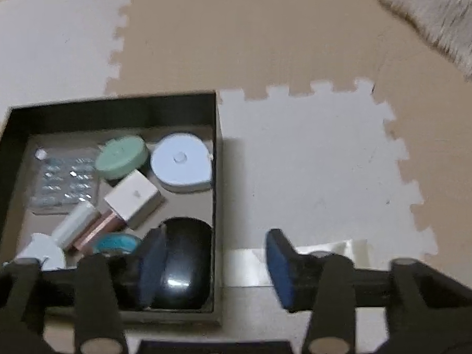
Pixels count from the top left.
- Reading across the image the way English is read, which one comes later, the black mouse or the pink tube? Format: JSON
- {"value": "the black mouse"}
- If you removed whichever of the pink tube or the black mouse is further left in the image, which would remain? Format: JSON
- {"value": "the black mouse"}
